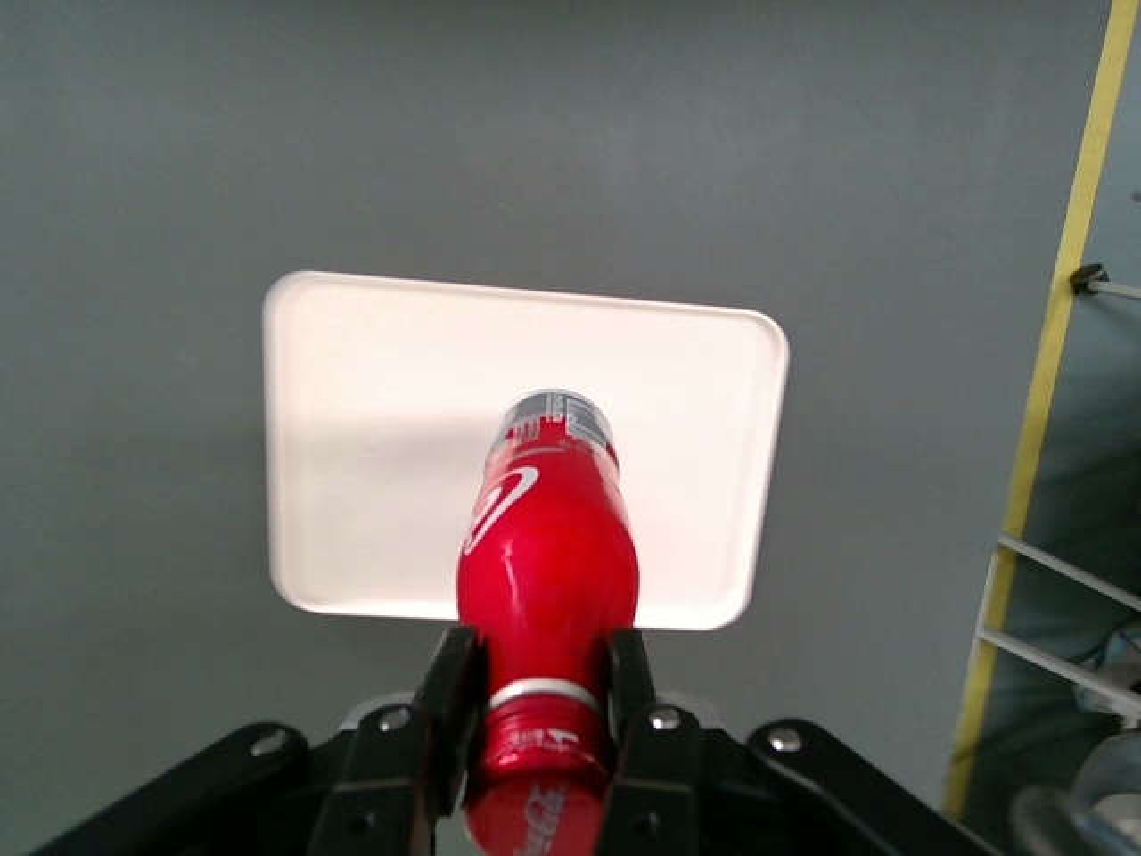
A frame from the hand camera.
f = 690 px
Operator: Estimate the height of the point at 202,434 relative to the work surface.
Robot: 0.000 meters
